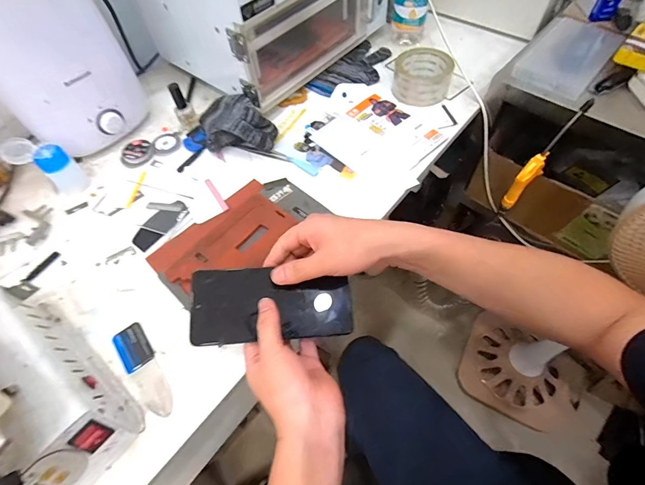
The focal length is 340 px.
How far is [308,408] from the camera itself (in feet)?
0.917

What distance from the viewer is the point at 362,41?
68.3cm

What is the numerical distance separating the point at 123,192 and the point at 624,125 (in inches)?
29.80

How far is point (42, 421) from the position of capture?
0.298 m

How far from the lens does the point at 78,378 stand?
1.136ft

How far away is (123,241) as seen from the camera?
0.486 meters

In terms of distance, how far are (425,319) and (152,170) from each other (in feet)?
3.245

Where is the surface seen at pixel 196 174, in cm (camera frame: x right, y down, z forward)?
(-20.2, -11.0, 54.8)

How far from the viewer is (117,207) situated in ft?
1.700

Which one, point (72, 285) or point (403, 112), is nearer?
point (72, 285)

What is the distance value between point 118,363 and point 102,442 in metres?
0.096

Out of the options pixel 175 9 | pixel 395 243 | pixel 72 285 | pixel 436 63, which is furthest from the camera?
pixel 436 63

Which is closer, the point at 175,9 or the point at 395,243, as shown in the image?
the point at 395,243

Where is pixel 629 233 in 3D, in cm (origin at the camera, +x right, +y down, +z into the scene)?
(36.2, -1.1, 40.6)

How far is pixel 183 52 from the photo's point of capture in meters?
0.613

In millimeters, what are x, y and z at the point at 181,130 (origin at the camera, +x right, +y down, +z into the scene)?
(-245, -195, 593)

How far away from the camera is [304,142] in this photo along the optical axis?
56.4 cm

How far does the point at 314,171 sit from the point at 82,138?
36.7 centimetres

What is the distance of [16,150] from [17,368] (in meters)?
0.346

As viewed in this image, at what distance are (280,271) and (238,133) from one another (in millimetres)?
284

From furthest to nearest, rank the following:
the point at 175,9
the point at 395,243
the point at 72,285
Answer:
the point at 175,9
the point at 72,285
the point at 395,243

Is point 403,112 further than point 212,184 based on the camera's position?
Yes

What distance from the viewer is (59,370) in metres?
0.330
